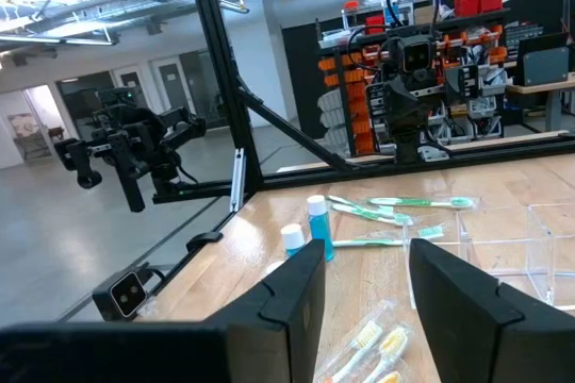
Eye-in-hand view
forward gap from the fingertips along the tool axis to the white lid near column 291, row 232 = 22.9 cm.
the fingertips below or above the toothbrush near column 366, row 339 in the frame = Above.
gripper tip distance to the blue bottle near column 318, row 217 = 33.3 cm.
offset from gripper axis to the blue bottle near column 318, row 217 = 3.1 cm left / 12.9 cm down.
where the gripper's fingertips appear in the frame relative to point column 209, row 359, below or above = Above.
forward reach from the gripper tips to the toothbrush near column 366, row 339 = 15.0 cm.
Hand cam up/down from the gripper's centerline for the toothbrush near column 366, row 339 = Down.
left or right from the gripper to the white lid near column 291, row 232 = Left.
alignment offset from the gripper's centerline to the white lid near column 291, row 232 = 5.7 cm left / 11.1 cm down.
